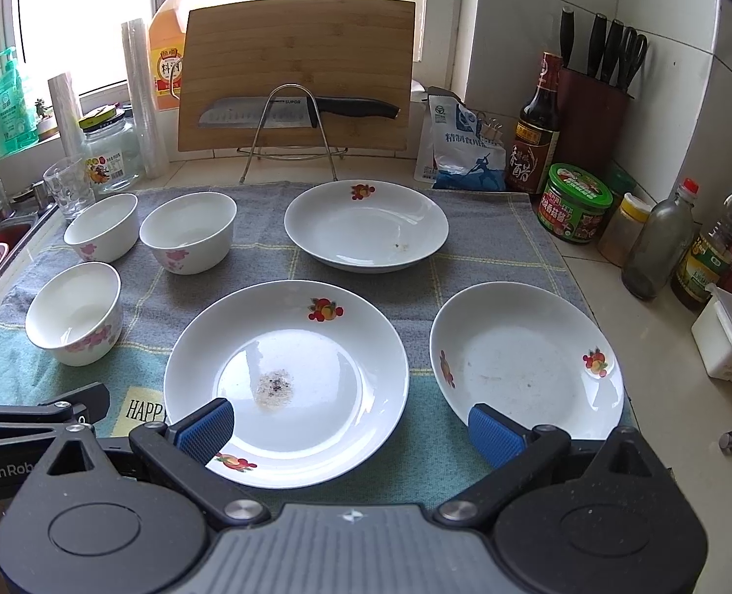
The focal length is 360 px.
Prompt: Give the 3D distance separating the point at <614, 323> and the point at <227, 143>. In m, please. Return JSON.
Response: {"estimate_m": 0.580}

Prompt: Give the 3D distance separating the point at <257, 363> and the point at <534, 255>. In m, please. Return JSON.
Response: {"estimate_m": 0.349}

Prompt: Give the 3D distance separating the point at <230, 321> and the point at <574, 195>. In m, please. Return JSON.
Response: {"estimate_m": 0.441}

